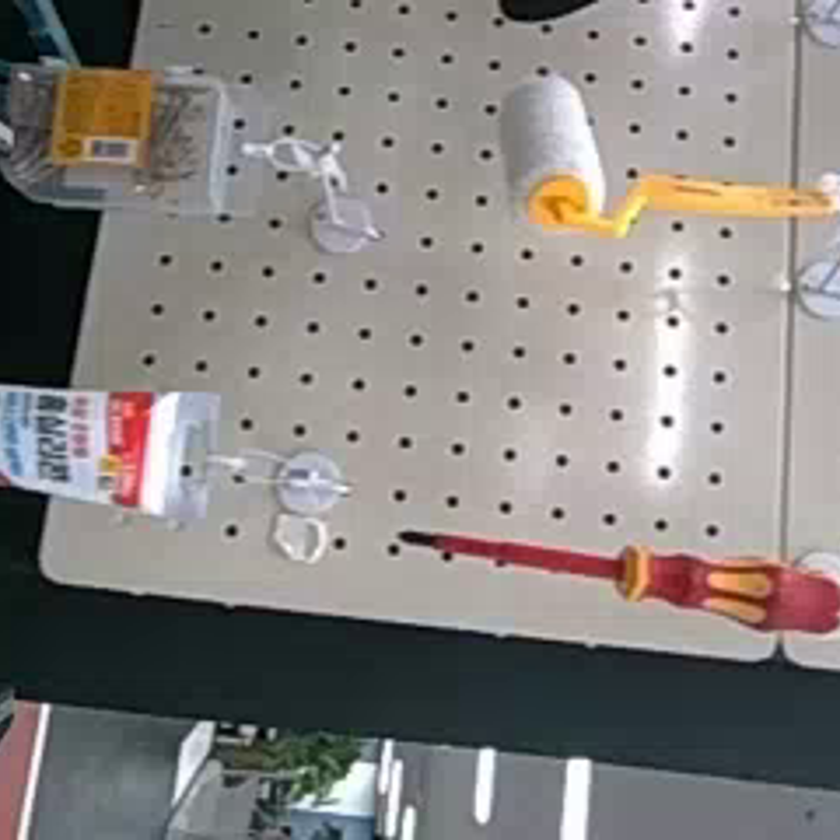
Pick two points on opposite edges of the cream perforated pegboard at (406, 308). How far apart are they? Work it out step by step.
Actual size ≈ 39.9 cm
Edges: (91, 289), (786, 332)
Apparent size = sqrt((786 - 91)^2 + (332 - 289)^2) = 696 px
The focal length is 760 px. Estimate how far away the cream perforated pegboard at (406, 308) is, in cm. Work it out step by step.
Depth = focal length * actual size / apparent size = 760 * 39.9 / 696 = 43.6 cm
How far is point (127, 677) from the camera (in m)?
0.437
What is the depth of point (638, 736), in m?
0.437
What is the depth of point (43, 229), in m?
0.455
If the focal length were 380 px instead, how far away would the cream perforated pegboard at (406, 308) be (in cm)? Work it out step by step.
Depth = focal length * actual size / apparent size = 380 * 39.9 / 696 = 21.8 cm
